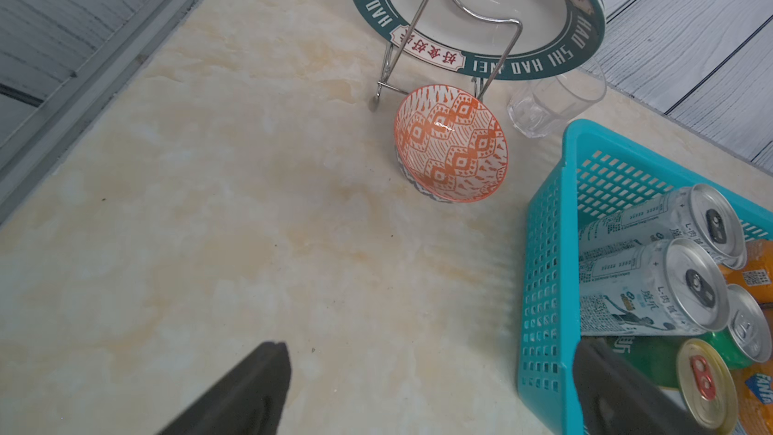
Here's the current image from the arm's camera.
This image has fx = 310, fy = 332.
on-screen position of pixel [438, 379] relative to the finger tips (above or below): Below
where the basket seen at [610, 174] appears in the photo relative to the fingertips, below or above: Above
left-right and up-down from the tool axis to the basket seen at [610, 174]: Right: 19.4 cm, down: 5.7 cm
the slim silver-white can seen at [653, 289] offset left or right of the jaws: Right: 14.7 cm
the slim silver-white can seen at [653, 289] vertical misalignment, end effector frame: Down: 6.2 cm
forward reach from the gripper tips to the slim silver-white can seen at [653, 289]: 8.3 cm
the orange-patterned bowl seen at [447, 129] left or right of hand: Right
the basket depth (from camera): 32.1 cm
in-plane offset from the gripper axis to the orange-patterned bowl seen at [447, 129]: Right: 2.7 cm, down: 2.4 cm
